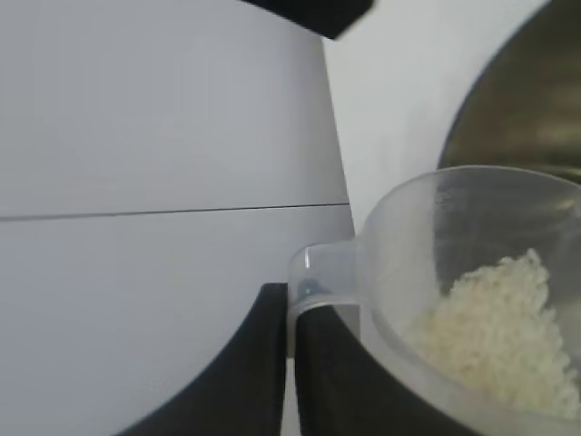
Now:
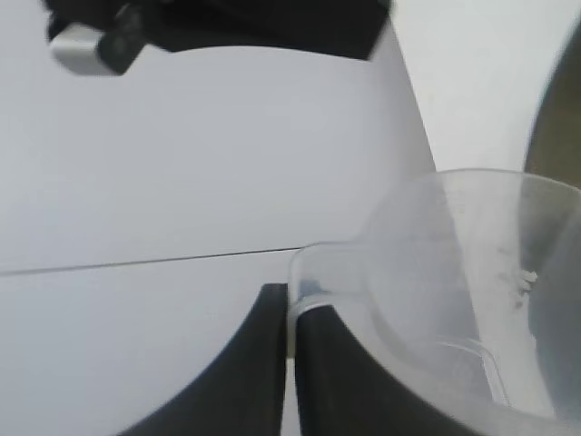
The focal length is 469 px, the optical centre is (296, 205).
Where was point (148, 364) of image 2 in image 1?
[15, 303]
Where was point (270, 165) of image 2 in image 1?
[177, 113]
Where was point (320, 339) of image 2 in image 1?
on the gripper
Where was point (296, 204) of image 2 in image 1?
[199, 158]
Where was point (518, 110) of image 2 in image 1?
[430, 104]
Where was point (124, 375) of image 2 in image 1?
out of view
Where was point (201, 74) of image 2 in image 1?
out of view
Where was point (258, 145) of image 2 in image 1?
[166, 89]
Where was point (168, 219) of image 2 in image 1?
[56, 148]
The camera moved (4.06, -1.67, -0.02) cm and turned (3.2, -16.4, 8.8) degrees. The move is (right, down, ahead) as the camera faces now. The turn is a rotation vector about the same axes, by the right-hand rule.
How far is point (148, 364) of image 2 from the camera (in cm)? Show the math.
In image 1: (15, 303)
Lens distortion: small
Corrected for the turn = (15, 303) rotated by (-3.2, 16.4, -8.8) degrees = (189, 347)
Disparity in x = 189 - 148 = 41 px
Pixels from centre = 189 - 296 = -107 px
Depth = (focal length · move right - pixels from centre · move ahead) / disparity = (469 · 4.06 - (-107) · (-0.02)) / 41 = (1904.14 - 2.14) / 41 = 1902 / 41 = 46.4 cm
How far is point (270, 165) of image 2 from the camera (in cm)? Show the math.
In image 1: (177, 113)
Lens distortion: small
Corrected for the turn = (177, 113) rotated by (-3.2, 16.4, -8.8) degrees = (304, 151)
Disparity in x = 304 - 270 = 34 px
Pixels from centre = 304 - 296 = 8 px
Depth = (focal length · move right - pixels from centre · move ahead) / disparity = (469 · 4.06 - 8 · (-0.02)) / 34 = (1904.14 - (-0.16)) / 34 = 1904.3 / 34 = 56.0 cm
